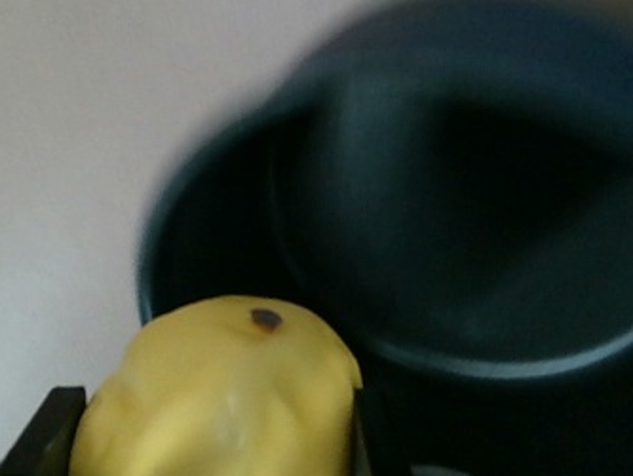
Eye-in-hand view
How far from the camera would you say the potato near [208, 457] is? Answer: 13.2 centimeters
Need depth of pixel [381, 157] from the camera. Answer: 24.3 centimeters
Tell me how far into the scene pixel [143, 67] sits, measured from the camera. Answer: 27.9 centimeters
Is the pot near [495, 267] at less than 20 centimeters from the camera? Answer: No
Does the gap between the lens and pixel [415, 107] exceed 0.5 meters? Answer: No
